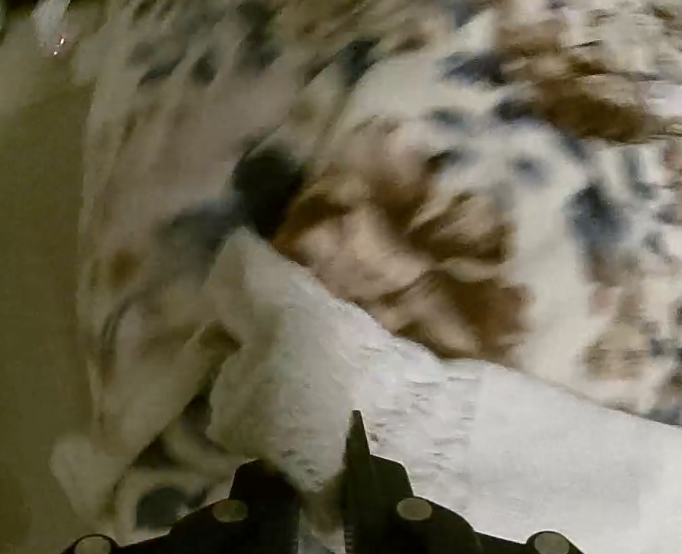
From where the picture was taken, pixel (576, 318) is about 14 cm away.
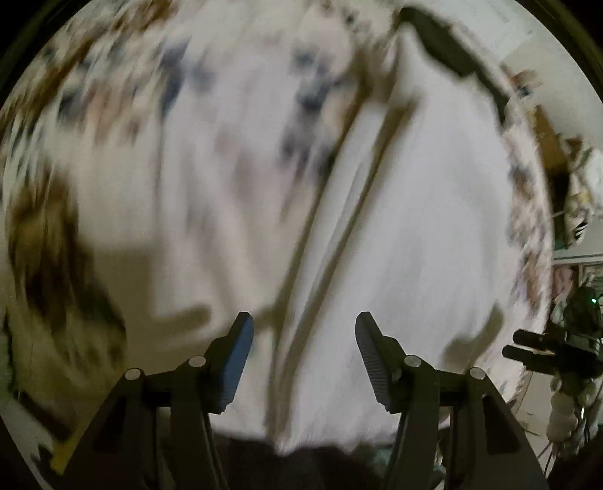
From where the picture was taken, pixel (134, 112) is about 12 cm away.
